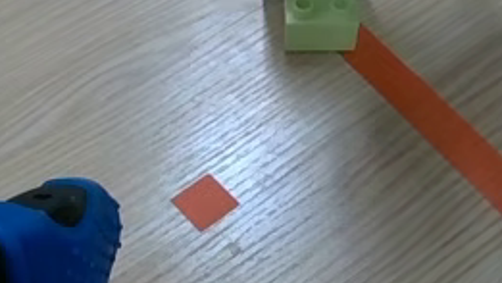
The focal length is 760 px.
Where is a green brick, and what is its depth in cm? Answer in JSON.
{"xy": [322, 2], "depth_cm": 32.0}
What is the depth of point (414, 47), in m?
0.333
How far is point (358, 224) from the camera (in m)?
0.295
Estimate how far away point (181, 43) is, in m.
0.337
